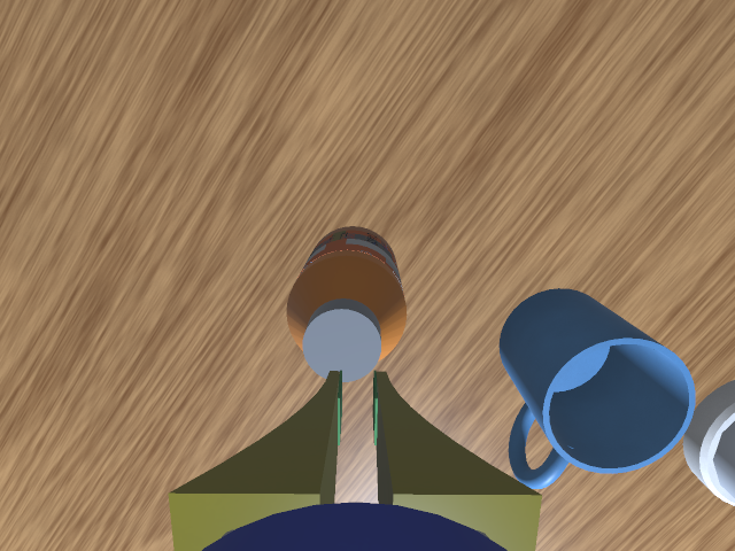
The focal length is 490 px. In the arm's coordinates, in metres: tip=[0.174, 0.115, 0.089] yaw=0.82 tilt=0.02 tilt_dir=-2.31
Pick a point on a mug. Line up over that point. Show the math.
Mug: at (597, 395)
Where the gripper would land: (359, 349)
Error right in the image ≈ 0.145 m
Error up in the image ≈ -0.069 m
Image right, in the arm's axes = (cos(yaw), sin(yaw)) = (cos(0.82), sin(0.82)) = (0.682, 0.731)
Image up, in the arm's axes = (-sin(yaw), cos(yaw)) = (-0.731, 0.682)
Move = error right · image right + error up · image up = 0.145 · (0.682, 0.731) + (-0.069) · (-0.731, 0.682) = (0.149, 0.059) m
Target = tip + move = (0.174, 0.115) + (0.149, 0.059) = (0.323, 0.174) m
Distance to move = √(0.149² + 0.059²) = 0.160 m
Lined up before the move (within 0.02 m)? 0.160 ≥ 0.02, so no
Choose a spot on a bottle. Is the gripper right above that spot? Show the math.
Bottle: at (347, 303)
Where the gripper would land: (359, 349)
Error right in the image ≈ -0.006 m
Error up in the image ≈ 0.016 m
Image right, in the arm's axes = (cos(yaw), sin(yaw)) = (cos(0.82), sin(0.82)) = (0.682, 0.731)
Image up, in the arm's axes = (-sin(yaw), cos(yaw)) = (-0.731, 0.682)
Move = error right · image right + error up · image up = -0.006 · (0.682, 0.731) + 0.016 · (-0.731, 0.682) = (-0.016, 0.007) m
Target = tip + move = (0.174, 0.115) + (-0.016, 0.007) = (0.158, 0.122) m
Distance to move = √((-0.016)² + 0.007²) = 0.017 m
Lined up (within 0.02 m)? 0.017 < 0.02, so yes
